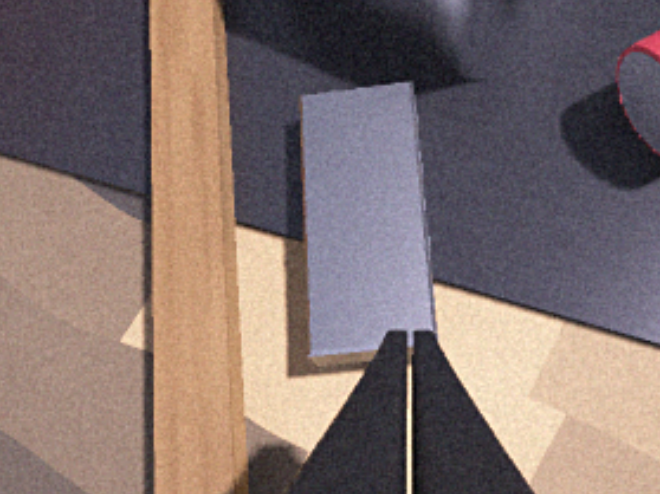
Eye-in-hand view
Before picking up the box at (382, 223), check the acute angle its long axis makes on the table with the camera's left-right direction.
about 88°
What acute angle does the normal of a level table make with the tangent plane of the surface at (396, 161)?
about 90°
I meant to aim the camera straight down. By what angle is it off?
about 26°
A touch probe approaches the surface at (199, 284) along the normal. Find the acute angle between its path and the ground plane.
about 90°
